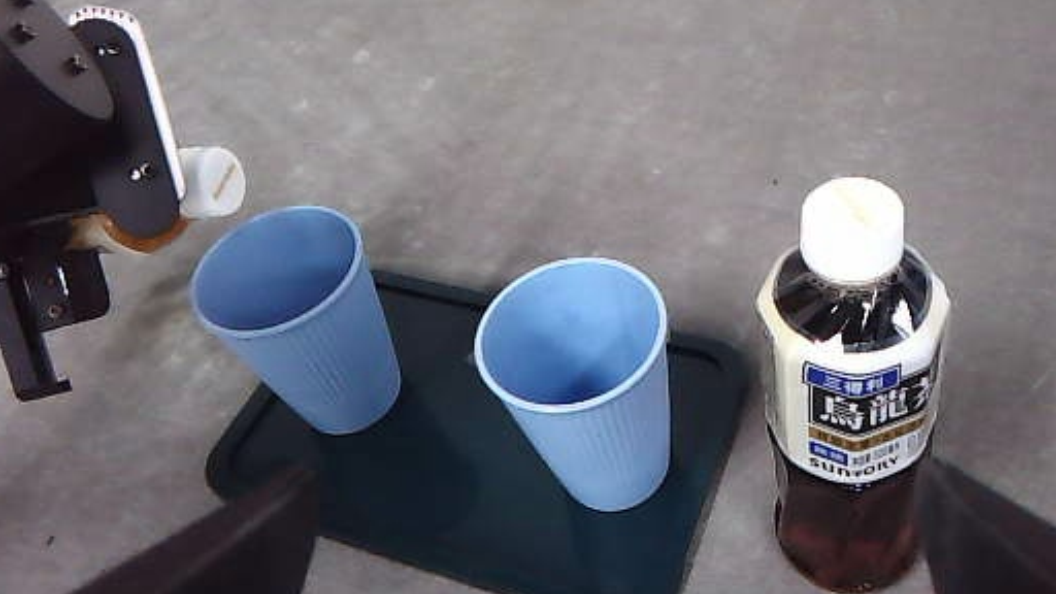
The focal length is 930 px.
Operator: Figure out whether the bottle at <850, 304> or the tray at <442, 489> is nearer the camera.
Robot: It's the bottle.
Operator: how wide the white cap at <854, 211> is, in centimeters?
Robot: Close to 3.0 centimeters.
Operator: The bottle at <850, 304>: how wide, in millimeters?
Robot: Around 56 millimeters across.
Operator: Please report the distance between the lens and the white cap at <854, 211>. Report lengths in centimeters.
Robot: Somewhere near 27.9 centimeters.
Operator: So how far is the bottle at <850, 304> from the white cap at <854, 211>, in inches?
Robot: Roughly 1.2 inches in a straight line.
